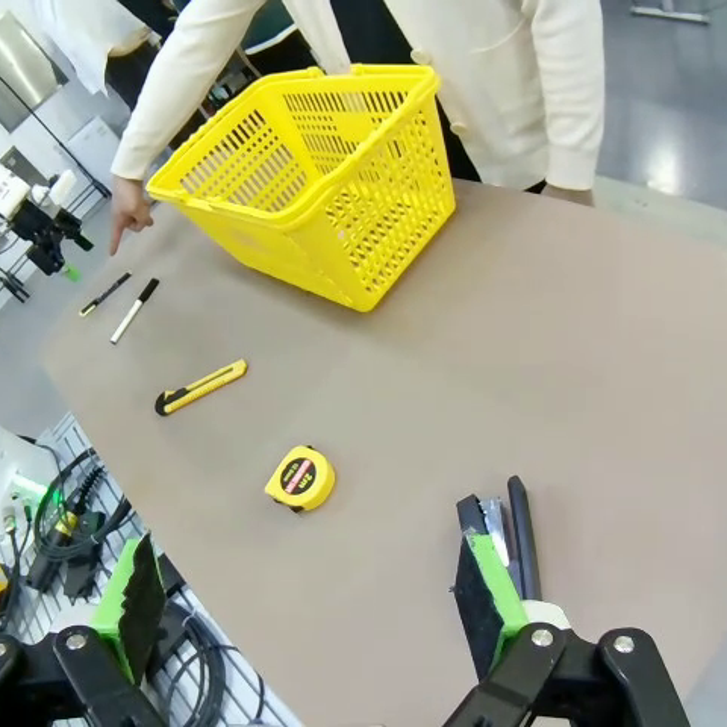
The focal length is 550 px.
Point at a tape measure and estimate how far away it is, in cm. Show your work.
Position in the image: (303, 480)
Opposite edges: (288, 504), (320, 455)
Size in the image = sqrt((320 - 288)^2 + (504 - 455)^2) = 59 px
Actual size: about 5.6 cm
Distance from the camera = focal length * actual size / size in the image = 550 * 5.6 / 59 = 52.2 cm
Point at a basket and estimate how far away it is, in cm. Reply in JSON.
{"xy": [356, 170], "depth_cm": 48.4}
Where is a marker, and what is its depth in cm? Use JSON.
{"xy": [152, 287], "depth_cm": 92.6}
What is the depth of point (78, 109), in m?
3.741
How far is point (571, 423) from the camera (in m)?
0.432
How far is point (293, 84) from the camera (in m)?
0.689
